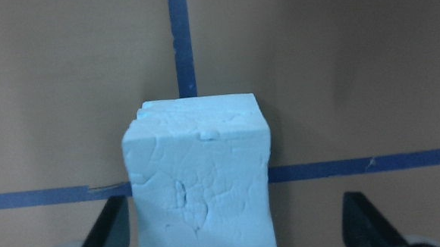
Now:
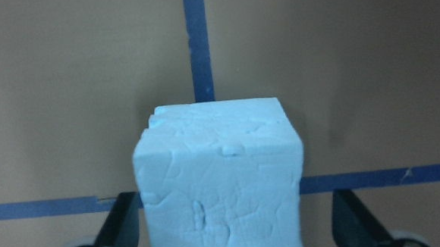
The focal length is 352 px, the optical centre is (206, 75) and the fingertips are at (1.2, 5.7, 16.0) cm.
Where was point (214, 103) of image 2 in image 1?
[196, 98]
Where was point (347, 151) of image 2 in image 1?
[316, 142]
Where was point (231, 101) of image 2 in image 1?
[212, 96]
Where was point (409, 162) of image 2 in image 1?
[372, 152]
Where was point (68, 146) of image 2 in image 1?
[62, 139]
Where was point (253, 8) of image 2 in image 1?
[231, 13]
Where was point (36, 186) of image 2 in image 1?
[32, 177]
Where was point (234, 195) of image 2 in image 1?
[211, 175]
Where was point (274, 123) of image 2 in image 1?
[247, 113]
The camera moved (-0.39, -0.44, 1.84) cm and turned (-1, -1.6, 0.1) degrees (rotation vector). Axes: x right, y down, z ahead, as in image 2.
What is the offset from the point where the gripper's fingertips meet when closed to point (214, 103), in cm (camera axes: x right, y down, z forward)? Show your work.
Match in image 1: (196, 98)
Lens distortion: small
With the camera's turn undone = (196, 98) rotated by (1, 1.6, -0.1) degrees = (206, 92)
Parallax in y = 92 - 103 = -11 px
Pixels from centre = 92 - 75 = 17 px
Depth = (focal length * move down - pixels from centre * move ahead) / parallax = (352 * (-0.44) - 17 * 1.84) / (-11) = (-154.88 - 31.28) / (-11) = -186.16 / (-11) = 16.9 cm
Right of the camera = (x - centre x) * depth / focal length = (214 - 206) * 16.9 / 352 = 0.4 cm
Down from the camera = (y - centre y) * depth / focal length = (103 - 75) * 16.9 / 352 = 1.3 cm
From the fingertips = (right, down, depth) - fingertips = (0.4, 1.3, 16.9) - (1.2, 5.7, 16.0) = (-0.8, -4.4, 0.9) cm
Between the fingers? no
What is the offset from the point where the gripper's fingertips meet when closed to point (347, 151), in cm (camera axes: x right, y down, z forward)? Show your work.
Match in image 1: (316, 142)
Lens distortion: small
With the camera's turn undone = (316, 142) rotated by (1, 1.6, -0.1) degrees = (327, 136)
Parallax in x = 327 - 347 = -20 px
Pixels from centre = 327 - 206 = 121 px
Depth = (focal length * move right - pixels from centre * move ahead) / parallax = (352 * (-0.39) - 121 * 1.84) / (-20) = (-137.28 - 222.64) / (-20) = -359.92 / (-20) = 18.0 cm
Right of the camera = (x - centre x) * depth / focal length = (347 - 206) * 18.0 / 352 = 7.2 cm
Down from the camera = (y - centre y) * depth / focal length = (151 - 75) * 18.0 / 352 = 3.9 cm
From the fingertips = (right, down, depth) - fingertips = (7.2, 3.9, 18.0) - (1.2, 5.7, 16.0) = (6.0, -1.8, 2.0) cm
Between the fingers? no
